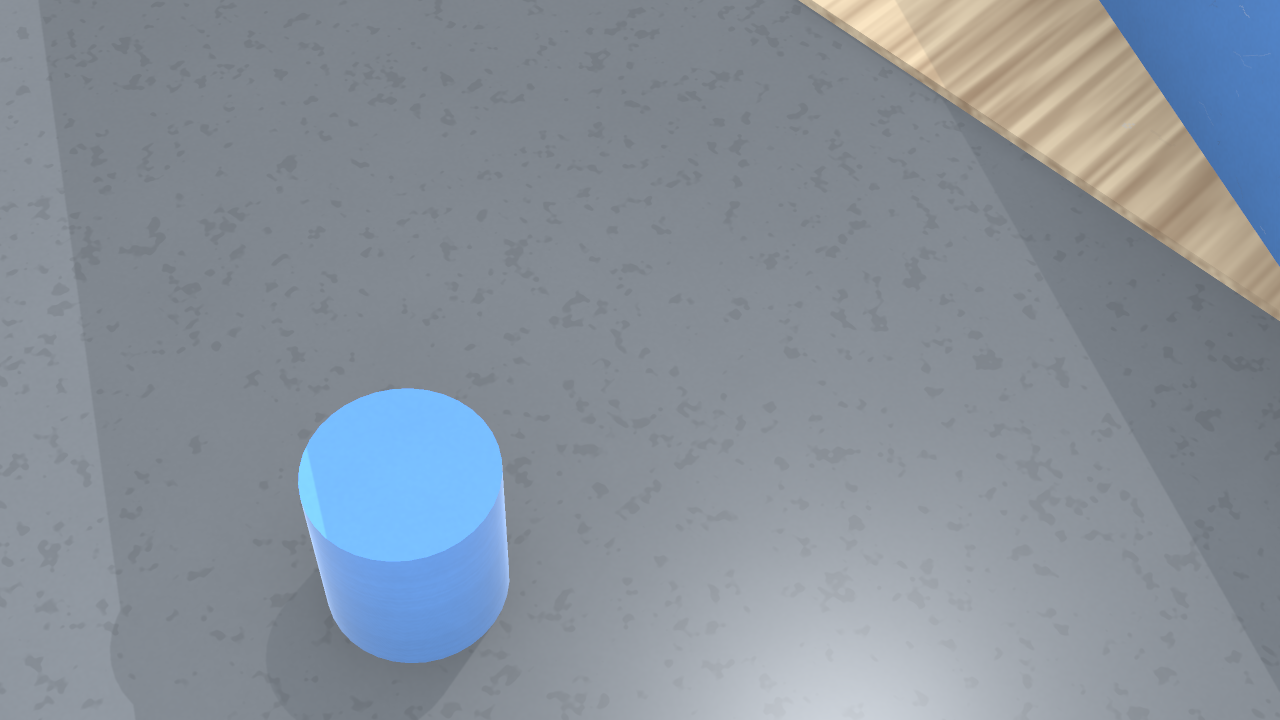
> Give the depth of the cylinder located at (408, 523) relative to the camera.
It's about 18.9 cm away.
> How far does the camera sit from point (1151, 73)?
27.3 cm or so.
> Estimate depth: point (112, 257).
I'd say 24.5 cm.
